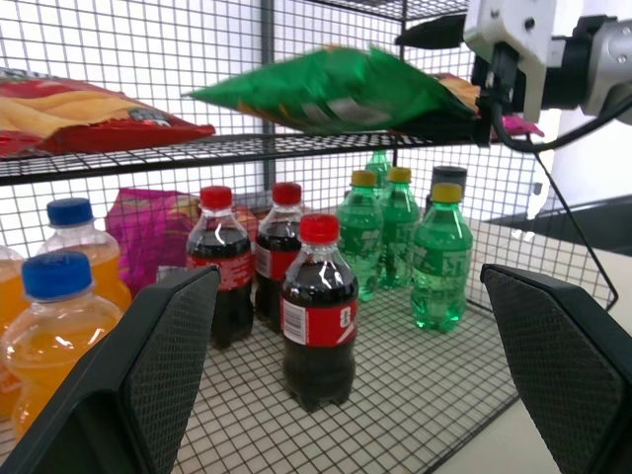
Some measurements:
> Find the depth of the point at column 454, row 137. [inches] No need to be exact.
11 in.
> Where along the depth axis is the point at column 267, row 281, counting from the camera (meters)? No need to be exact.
0.39 m.
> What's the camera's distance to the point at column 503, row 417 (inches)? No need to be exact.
12 in.
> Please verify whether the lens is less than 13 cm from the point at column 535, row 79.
No.
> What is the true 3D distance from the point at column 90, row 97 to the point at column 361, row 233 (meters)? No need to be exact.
0.31 m.
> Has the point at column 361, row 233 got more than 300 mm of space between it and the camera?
Yes.
